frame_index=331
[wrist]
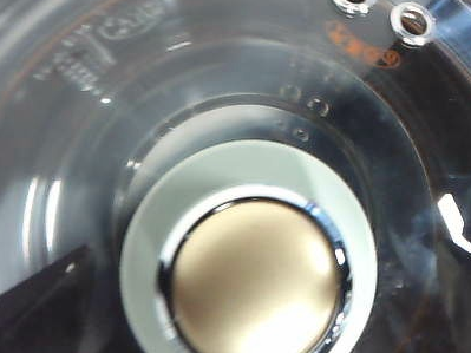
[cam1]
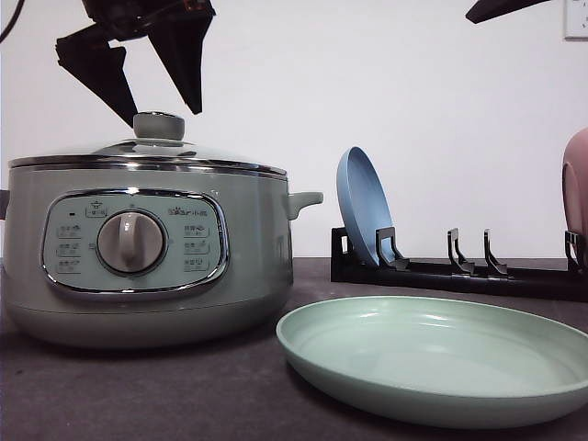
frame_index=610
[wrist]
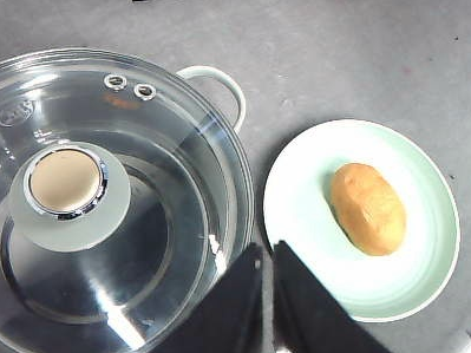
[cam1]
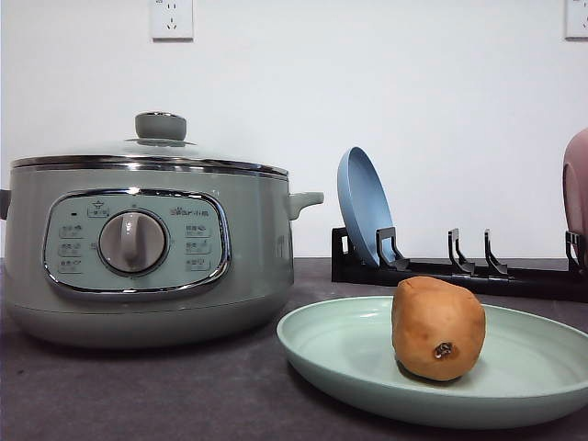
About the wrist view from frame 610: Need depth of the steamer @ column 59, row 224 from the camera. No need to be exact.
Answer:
0.32 metres
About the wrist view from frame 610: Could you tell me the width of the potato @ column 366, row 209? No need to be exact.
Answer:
0.07 metres
